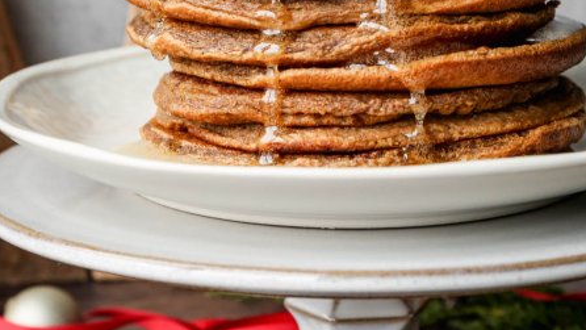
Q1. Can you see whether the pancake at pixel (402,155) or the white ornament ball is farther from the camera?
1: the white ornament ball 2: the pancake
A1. 1

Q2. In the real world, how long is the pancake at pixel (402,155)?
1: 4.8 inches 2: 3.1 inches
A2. 1

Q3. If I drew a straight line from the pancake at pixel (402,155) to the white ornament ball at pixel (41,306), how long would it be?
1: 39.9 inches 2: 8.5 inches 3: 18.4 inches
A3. 2

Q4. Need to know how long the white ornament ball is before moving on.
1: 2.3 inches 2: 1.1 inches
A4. 2

